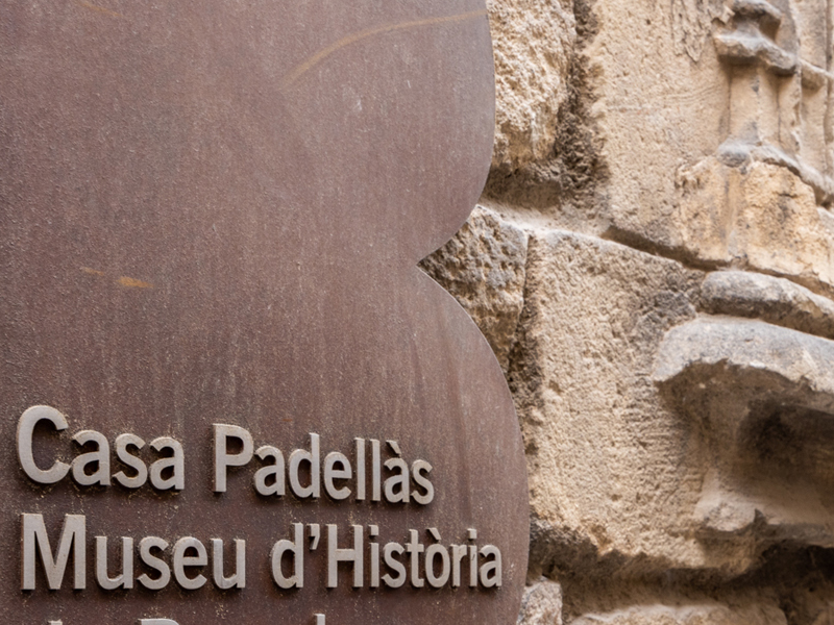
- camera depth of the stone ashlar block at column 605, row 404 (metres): 2.5
